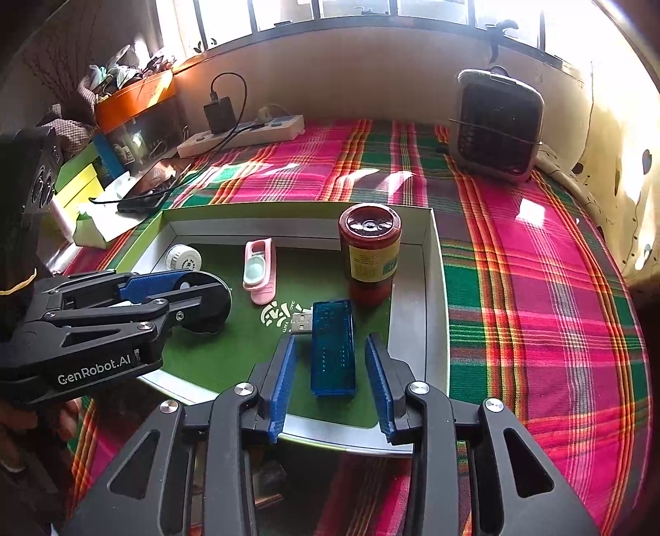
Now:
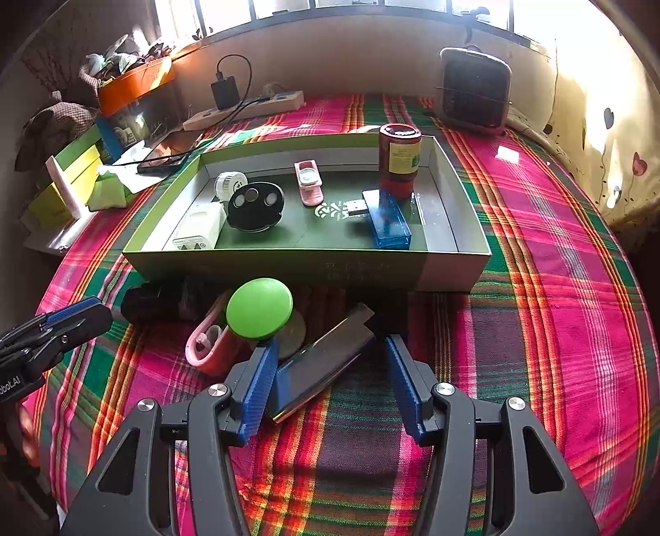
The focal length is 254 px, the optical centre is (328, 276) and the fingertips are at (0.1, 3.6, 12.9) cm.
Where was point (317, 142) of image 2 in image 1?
[282, 210]
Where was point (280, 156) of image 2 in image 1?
[241, 223]
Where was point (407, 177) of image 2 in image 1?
[377, 284]
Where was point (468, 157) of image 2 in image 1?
[480, 222]
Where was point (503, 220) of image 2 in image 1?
[505, 336]
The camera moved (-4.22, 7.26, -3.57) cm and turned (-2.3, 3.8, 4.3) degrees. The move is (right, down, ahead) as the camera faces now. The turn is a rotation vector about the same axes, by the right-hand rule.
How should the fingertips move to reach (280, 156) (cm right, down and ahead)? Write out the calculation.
Match in image 1: (241, 223)
Lens distortion: small
With the camera's turn undone = (241, 223) rotated by (2.3, -3.8, -4.3) degrees = (217, 218)
Shift in x = 217 - 280 = -63 px
Pixels from centre = 217 - 328 = -111 px
Depth = (focal length * move right - pixels from centre * move ahead) / shift = (254 * (-4.22) - (-111) * (-3.57)) / (-63) = (-1071.88 - 396.27) / (-63) = -1468.15 / (-63) = 23.3 cm
Right of the camera ≈ -4.8 cm
Down from the camera ≈ -12.1 cm
Offset = (right, down, depth) - fingertips = (-4.8, -12.1, 23.3) - (0.1, 3.6, 12.9) = (-4.9, -15.7, 10.4) cm
If I closed now, would that point be between the fingertips? no
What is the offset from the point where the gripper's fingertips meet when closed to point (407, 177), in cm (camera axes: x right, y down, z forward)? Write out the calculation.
Match in image 1: (377, 284)
Lens distortion: too large to triangulate
Depth ≈ 17.6 cm
Right of the camera ≈ 6.1 cm
Down from the camera ≈ -7.5 cm
Offset = (right, down, depth) - fingertips = (6.1, -7.5, 17.6) - (0.1, 3.6, 12.9) = (6.0, -11.1, 4.7) cm
If I closed now, would that point be between the fingertips? no
